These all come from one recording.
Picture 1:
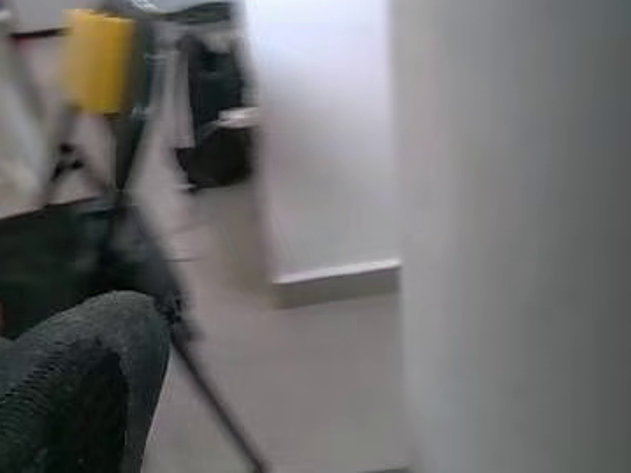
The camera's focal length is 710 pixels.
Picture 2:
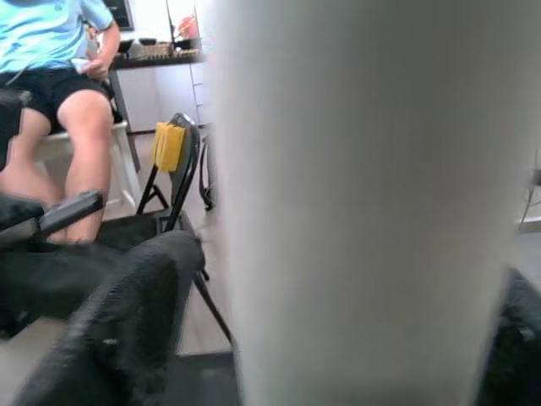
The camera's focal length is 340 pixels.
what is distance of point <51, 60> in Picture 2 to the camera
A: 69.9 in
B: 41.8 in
B
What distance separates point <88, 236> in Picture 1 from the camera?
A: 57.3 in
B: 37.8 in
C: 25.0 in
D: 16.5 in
B
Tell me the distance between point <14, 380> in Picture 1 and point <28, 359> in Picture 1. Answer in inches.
0.2 in
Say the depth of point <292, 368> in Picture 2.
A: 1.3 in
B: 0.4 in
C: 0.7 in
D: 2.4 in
D
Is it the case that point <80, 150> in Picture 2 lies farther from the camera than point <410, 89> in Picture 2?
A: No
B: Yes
B
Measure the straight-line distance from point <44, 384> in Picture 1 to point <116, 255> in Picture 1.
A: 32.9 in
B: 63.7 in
A
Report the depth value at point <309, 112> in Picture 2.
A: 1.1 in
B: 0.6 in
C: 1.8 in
C
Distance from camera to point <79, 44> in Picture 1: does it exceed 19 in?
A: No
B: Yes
B
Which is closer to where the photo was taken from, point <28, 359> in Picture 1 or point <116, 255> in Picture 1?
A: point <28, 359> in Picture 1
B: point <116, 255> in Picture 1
A
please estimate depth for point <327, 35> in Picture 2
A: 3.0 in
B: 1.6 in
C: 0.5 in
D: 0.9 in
B
